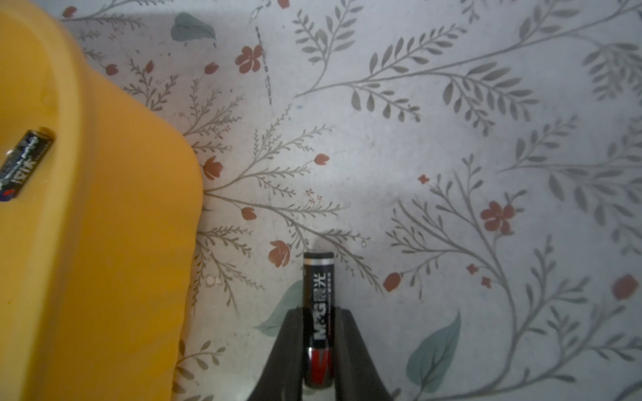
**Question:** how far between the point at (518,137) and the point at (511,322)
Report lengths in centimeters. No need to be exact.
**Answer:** 7cm

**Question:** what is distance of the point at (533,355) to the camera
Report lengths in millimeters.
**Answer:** 87mm

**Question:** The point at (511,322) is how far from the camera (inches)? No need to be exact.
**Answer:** 4in

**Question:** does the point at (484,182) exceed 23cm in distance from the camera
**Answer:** nope

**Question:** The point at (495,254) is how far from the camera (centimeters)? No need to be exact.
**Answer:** 9cm

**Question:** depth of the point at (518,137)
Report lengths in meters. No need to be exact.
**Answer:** 0.10m

